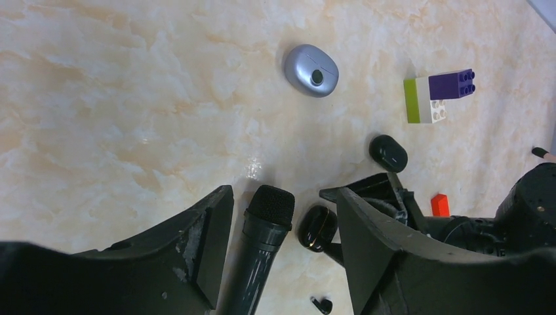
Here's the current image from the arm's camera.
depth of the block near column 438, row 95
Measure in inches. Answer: Roughly 14.6 inches
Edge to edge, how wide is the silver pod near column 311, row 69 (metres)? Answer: Roughly 0.062 metres
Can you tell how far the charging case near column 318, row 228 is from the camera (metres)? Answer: Roughly 0.324 metres
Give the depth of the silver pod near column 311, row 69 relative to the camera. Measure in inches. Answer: Roughly 11.6 inches
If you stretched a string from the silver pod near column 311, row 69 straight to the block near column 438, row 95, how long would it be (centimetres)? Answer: Roughly 19.1 centimetres
